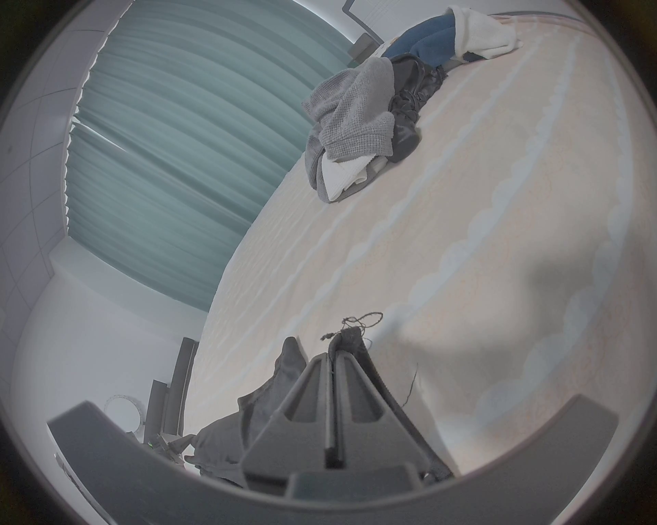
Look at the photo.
Q1. Range to point (471, 203)?
A1. 102 mm

Q2. What's the depth to point (440, 241)?
A2. 112 mm

Q3. Is point (283, 162) nearer the camera than point (323, 231), or is it the reverse?
A3. Point (323, 231)

Q4. I need to know: is point (280, 302) over 200 mm from the camera? (Y/N)
A4. Y

Q5. Find the distance between point (373, 151) and the camera.
A5. 168 mm

Q6. How far from the camera would you say point (189, 147) is?
A6. 1022 mm

